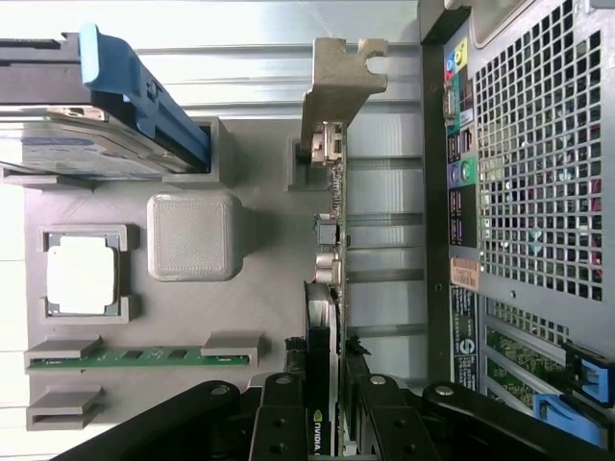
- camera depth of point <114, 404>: 260 mm
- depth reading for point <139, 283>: 259 mm
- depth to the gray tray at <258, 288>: 263 mm
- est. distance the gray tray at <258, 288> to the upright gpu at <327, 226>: 127 mm
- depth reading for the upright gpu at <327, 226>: 149 mm
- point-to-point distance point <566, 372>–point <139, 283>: 244 mm
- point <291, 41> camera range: 264 mm
